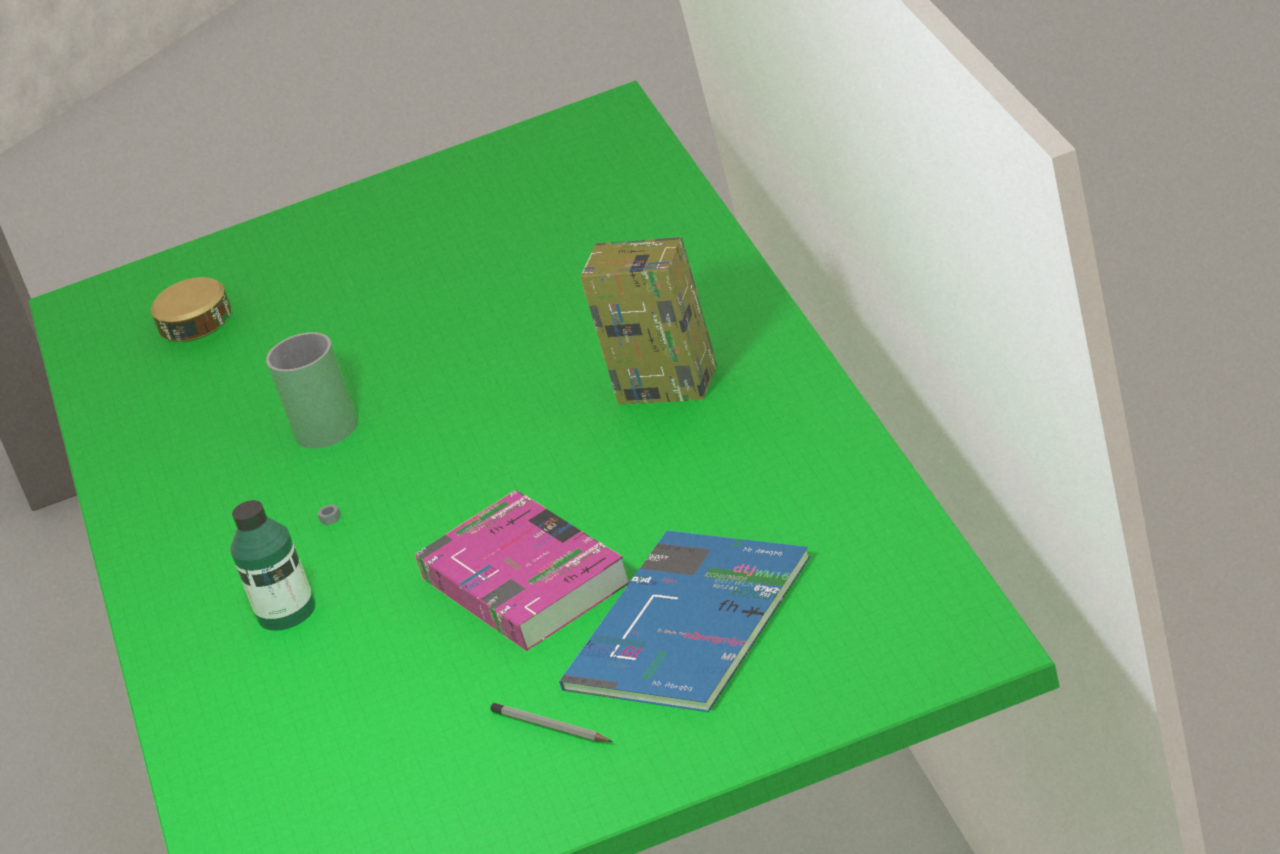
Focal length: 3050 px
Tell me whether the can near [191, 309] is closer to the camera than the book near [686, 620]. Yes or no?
no
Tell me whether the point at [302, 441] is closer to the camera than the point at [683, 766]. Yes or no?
no
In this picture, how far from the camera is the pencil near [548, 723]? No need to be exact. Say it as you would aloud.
two hundred sixty-seven centimetres
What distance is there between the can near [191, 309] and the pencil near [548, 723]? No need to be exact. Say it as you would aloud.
ninety centimetres
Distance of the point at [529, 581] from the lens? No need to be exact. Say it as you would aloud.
two hundred eighty-one centimetres
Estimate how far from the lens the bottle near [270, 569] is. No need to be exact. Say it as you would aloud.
two hundred eighty-five centimetres
